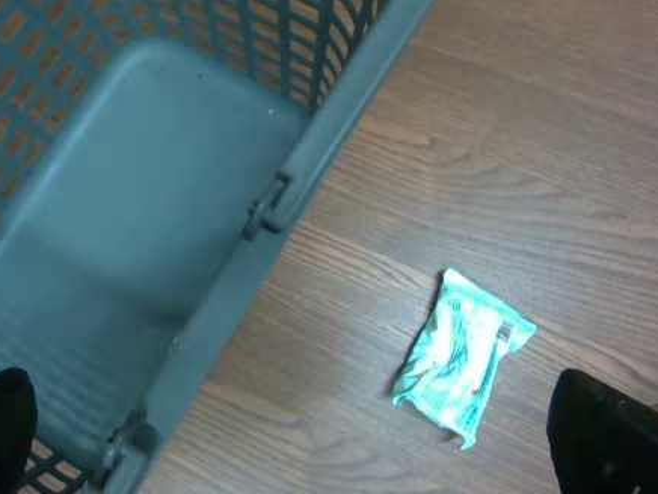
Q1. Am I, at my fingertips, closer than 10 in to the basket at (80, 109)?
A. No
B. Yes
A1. A. No

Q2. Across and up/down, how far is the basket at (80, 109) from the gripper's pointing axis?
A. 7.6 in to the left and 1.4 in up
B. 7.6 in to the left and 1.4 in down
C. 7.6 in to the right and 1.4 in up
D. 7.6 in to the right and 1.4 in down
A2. B. 7.6 in to the left and 1.4 in down

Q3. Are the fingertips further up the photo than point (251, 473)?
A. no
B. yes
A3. B. yes

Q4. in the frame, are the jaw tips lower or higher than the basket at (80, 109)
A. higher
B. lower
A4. B. lower

